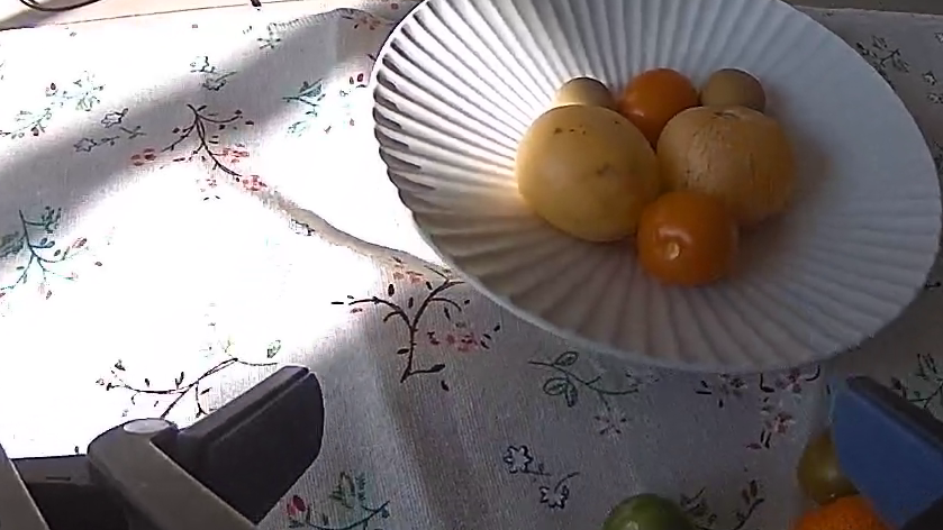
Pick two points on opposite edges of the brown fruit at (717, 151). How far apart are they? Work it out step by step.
Physical size ~ 4.9 cm
Edges: (667, 127), (793, 189)
Apparent size = sqrt((793 - 667)**2 + (189 - 127)**2) = 140 px
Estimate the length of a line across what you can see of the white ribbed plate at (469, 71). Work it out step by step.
Physical size ~ 20.1 cm
Edges: (375, 105), (940, 218)
Apparent size = sqrt((940 - 375)**2 + (218 - 105)**2) = 576 px
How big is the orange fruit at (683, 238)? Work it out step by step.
Physical size ~ 3.2 cm
Edges: (636, 238), (737, 238)
Apparent size = 737 - 636 = 101 px
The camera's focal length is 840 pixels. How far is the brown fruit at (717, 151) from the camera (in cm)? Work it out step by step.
Depth = focal length * physical size / apparent size = 840 * 4.9 / 140 = 29.4 cm
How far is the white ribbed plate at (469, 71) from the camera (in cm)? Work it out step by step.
Depth = focal length * physical size / apparent size = 840 * 20.1 / 576 = 29.3 cm
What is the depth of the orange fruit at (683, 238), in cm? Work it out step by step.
Depth = focal length * physical size / apparent size = 840 * 3.2 / 101 = 26.6 cm
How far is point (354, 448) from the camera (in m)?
0.22
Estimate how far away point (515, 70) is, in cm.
32.4
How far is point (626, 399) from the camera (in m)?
0.25
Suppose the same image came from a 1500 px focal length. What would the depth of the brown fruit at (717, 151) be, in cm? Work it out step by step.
Depth = focal length * physical size / apparent size = 1500 * 4.9 / 140 = 52.5 cm
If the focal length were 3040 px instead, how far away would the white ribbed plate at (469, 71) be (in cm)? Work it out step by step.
Depth = focal length * physical size / apparent size = 3040 * 20.1 / 576 = 106.1 cm
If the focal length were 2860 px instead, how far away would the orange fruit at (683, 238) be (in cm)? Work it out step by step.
Depth = focal length * physical size / apparent size = 2860 * 3.2 / 101 = 90.6 cm
